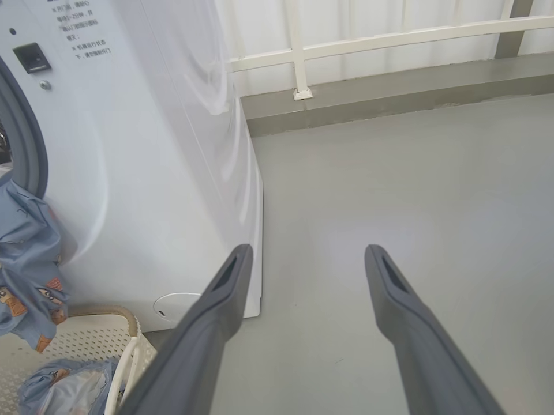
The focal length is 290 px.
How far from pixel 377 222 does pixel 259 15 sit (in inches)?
30.28

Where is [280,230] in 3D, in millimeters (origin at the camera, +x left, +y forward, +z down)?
(-10, 685, 56)

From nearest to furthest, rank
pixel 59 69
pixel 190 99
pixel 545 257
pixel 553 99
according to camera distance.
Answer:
1. pixel 59 69
2. pixel 190 99
3. pixel 545 257
4. pixel 553 99

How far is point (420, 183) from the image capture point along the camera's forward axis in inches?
27.90

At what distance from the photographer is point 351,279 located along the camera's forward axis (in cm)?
54.6

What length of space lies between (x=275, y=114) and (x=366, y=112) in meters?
0.322

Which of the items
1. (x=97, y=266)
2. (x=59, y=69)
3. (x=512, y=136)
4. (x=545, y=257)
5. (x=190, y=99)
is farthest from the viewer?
(x=512, y=136)

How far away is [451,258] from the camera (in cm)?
52.9

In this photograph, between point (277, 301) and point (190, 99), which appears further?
point (277, 301)

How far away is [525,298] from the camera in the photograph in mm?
438

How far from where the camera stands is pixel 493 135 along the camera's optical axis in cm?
79.6

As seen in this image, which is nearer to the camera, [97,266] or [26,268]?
[26,268]

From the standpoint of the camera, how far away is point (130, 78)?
241 millimetres

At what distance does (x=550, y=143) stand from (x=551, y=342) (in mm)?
618

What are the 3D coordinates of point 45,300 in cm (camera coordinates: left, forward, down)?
(29.9, 38.1, 12.0)

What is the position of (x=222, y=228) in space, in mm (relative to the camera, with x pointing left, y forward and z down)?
(70, 377, 27)

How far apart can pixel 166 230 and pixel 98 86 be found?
17.4 cm

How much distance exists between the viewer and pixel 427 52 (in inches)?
42.54

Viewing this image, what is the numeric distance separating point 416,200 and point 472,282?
0.241m

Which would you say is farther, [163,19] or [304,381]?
[304,381]

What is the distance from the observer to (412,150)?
2.695ft

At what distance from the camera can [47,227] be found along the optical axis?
352mm

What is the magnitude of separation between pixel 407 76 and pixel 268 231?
0.865 metres
